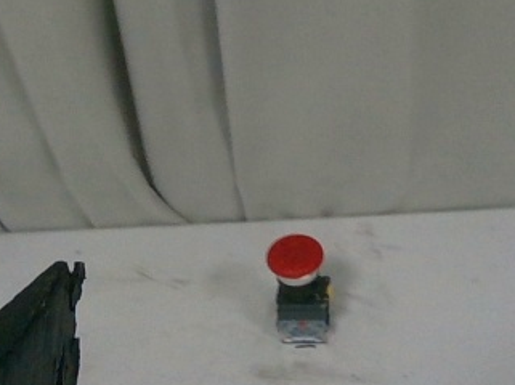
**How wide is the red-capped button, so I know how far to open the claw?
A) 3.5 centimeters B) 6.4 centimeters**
A

